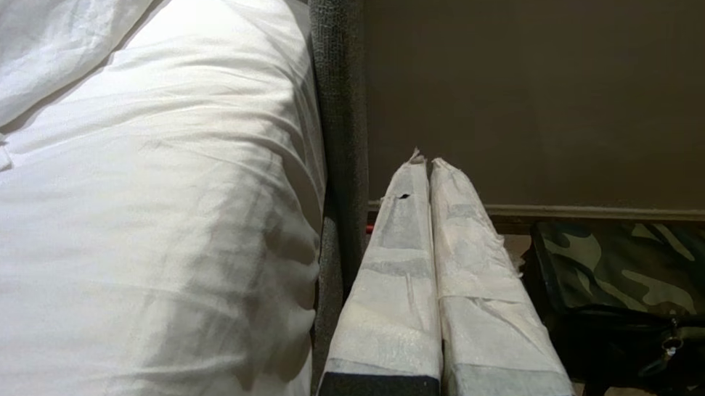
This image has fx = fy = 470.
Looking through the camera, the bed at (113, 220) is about 0.277 metres away.
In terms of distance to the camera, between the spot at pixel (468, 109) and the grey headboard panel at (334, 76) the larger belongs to the spot at pixel (468, 109).
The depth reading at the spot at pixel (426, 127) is 0.882 metres.
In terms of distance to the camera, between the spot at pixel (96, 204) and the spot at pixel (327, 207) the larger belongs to the spot at pixel (327, 207).
